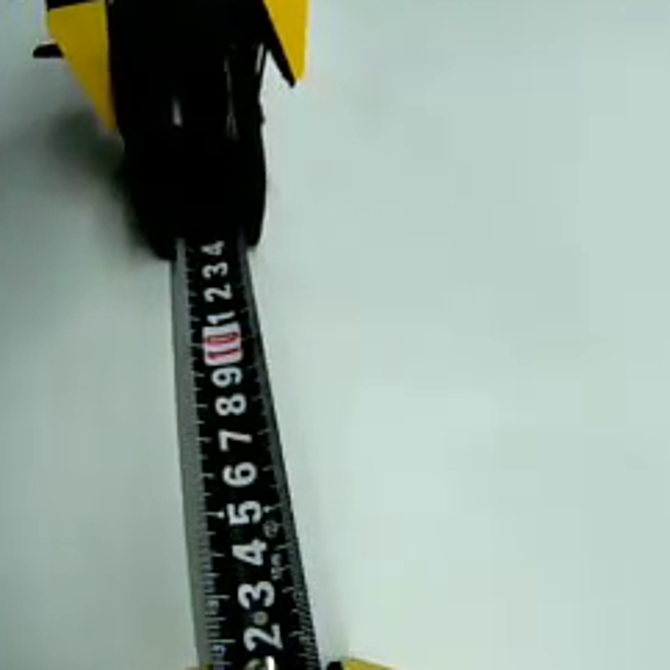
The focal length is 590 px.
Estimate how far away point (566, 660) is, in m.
0.12
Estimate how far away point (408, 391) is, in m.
0.17
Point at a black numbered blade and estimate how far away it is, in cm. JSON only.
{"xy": [267, 668], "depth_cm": 11.5}
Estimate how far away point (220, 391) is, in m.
0.15
